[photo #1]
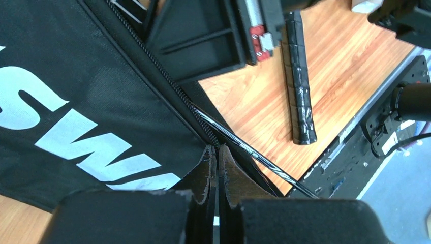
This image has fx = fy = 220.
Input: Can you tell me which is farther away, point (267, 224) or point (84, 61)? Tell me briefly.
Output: Point (84, 61) sits farther back.
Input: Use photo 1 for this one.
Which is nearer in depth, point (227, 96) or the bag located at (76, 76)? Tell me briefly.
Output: The bag located at (76, 76), I think.
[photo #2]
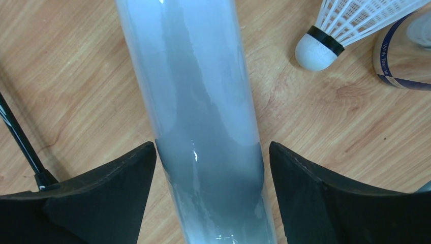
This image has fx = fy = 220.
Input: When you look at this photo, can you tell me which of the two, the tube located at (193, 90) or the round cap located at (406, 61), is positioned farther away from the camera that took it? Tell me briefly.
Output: The round cap is the farther one.
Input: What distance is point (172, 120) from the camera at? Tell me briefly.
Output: The camera is 11.2 centimetres from point (172, 120).
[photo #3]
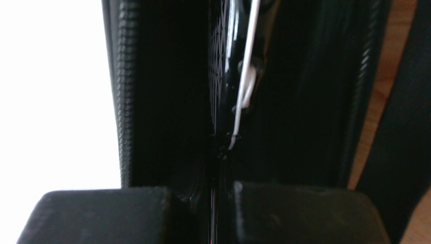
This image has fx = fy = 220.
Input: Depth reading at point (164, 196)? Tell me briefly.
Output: I'd say 3.5 centimetres.
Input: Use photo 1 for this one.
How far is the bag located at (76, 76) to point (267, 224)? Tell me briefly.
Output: Just about 18.6 centimetres.
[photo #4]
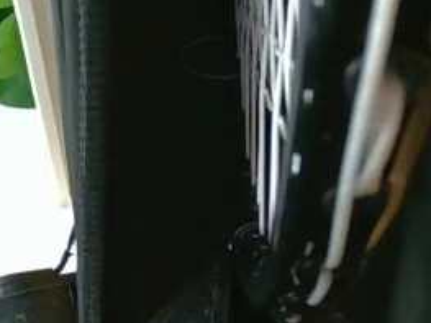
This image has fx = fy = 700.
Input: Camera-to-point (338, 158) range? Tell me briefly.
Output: 6.8 centimetres.
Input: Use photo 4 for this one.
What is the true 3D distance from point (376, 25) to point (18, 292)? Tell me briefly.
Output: Roughly 44.9 centimetres in a straight line.
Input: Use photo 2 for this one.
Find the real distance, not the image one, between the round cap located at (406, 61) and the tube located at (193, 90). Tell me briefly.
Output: Looks like 13.4 centimetres.
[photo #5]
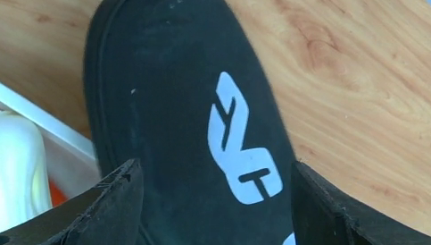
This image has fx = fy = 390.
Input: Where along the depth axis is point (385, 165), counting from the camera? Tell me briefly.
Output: About 49.6 centimetres from the camera.
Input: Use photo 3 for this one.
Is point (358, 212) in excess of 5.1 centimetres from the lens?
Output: No.
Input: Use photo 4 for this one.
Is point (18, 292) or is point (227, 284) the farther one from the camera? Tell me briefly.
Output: Point (18, 292) is the more distant one.
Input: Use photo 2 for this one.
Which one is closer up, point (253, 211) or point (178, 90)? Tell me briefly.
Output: Going with point (178, 90).
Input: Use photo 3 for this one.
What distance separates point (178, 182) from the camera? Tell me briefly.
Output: Maybe 8.1 centimetres.
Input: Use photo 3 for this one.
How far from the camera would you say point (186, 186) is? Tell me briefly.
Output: It's roughly 7.7 centimetres from the lens.
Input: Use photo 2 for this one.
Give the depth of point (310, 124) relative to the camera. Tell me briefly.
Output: Its depth is about 17.4 centimetres.
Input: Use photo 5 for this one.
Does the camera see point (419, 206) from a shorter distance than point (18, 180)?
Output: No.
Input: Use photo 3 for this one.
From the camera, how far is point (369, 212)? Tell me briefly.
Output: That's 3.2 centimetres.
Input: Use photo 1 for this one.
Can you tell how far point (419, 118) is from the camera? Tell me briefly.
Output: Close to 34.9 centimetres.
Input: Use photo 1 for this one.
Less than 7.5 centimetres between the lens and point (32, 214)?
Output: No.
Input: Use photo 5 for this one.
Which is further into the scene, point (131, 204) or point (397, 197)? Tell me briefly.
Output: point (397, 197)
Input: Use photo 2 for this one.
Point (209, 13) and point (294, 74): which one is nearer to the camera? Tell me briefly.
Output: Should be point (209, 13).
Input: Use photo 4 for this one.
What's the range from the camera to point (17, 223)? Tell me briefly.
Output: Close to 81.3 centimetres.
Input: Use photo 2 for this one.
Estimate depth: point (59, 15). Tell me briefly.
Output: Approximately 15.4 centimetres.
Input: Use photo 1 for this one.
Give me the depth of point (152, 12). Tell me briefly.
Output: About 14.3 centimetres from the camera.
